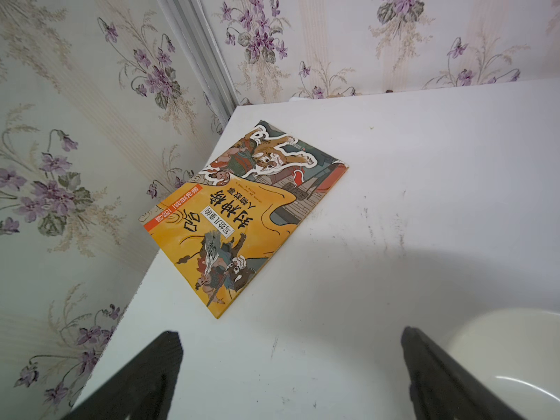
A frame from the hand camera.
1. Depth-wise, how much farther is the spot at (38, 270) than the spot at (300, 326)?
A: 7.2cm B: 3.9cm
B
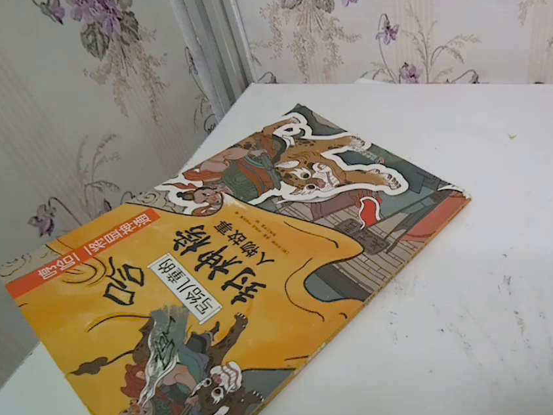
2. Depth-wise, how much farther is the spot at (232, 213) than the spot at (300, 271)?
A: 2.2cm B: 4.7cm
B
